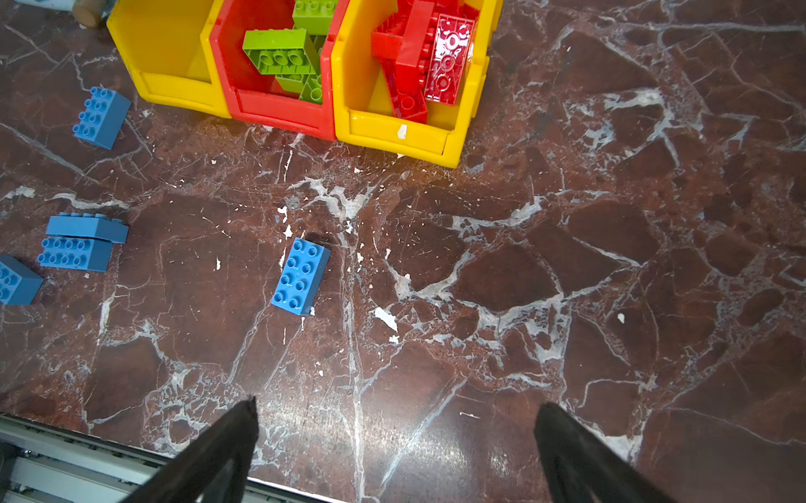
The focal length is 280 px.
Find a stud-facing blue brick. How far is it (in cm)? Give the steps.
Location: (79, 254)
Opposite edges: (73, 269), (76, 238)
Span in the image = √((76 - 73)² + (269 - 238)²) = 31 px
Actual span ≈ 3.2 cm
Distance from the camera = focal length × actual span / span in the image = 280 × 3.2 / 31 = 28.9 cm
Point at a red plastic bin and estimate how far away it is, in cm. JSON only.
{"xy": [258, 102], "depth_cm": 28.1}
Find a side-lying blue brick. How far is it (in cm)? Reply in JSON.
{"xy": [71, 224], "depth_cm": 30.2}
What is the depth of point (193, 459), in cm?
6.8
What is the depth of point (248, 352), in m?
0.28
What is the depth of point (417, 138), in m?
0.25
